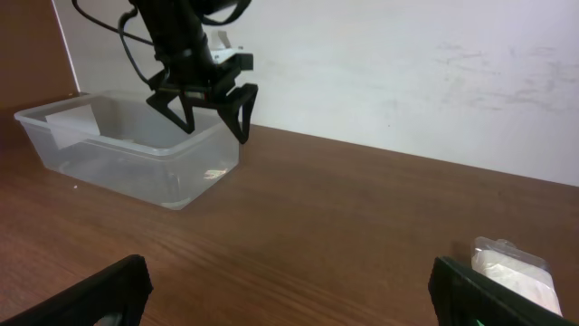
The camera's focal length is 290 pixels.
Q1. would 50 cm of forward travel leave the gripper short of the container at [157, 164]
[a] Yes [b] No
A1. [b]

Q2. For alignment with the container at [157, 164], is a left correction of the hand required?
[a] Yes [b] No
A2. [a]

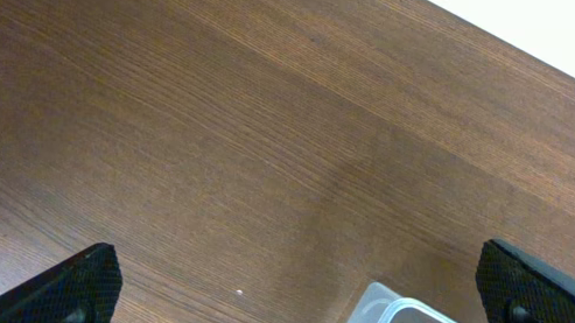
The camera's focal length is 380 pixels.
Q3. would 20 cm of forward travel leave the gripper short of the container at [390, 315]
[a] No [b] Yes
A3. [a]

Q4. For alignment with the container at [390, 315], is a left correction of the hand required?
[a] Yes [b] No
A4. [b]

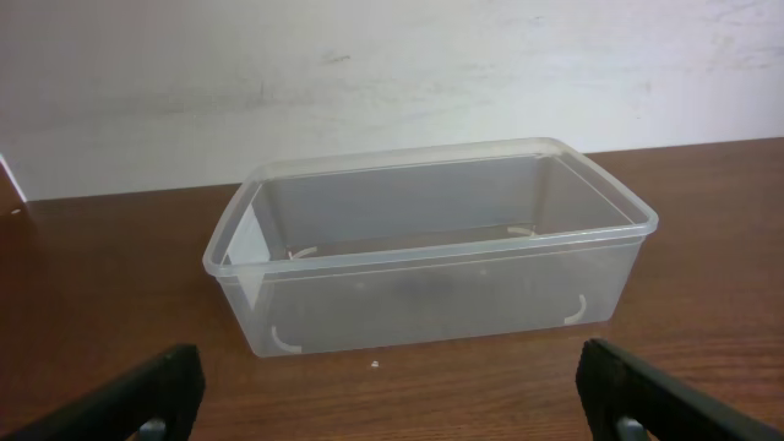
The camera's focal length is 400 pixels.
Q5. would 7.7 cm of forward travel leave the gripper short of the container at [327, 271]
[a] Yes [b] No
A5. [a]

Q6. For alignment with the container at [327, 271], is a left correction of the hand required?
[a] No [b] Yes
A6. [b]

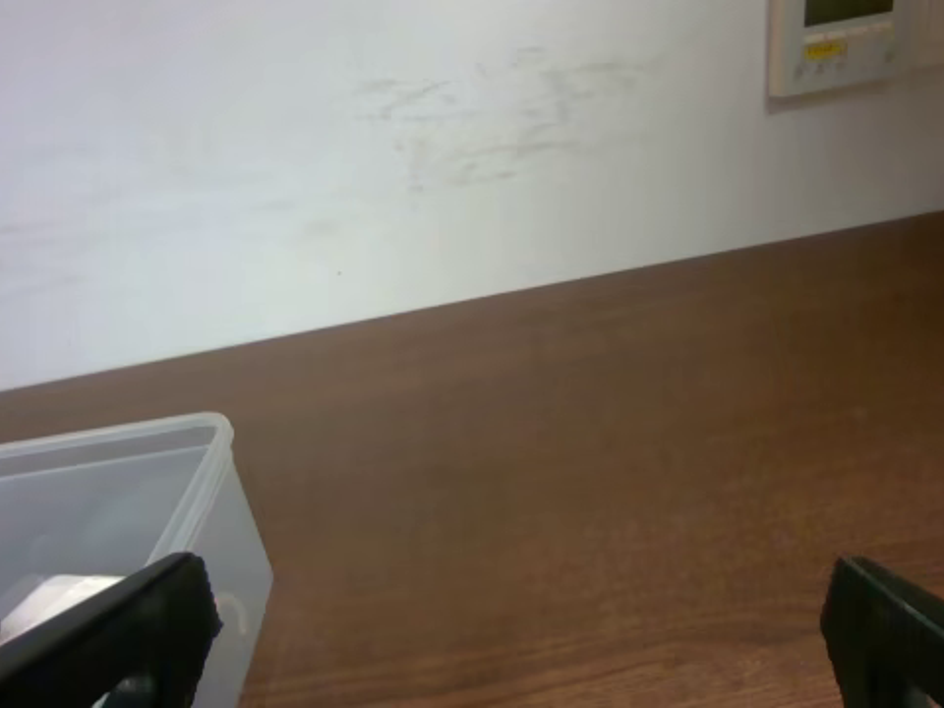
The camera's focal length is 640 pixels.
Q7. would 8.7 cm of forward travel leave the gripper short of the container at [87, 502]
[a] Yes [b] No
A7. [a]

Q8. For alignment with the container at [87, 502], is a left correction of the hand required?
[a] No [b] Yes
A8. [b]

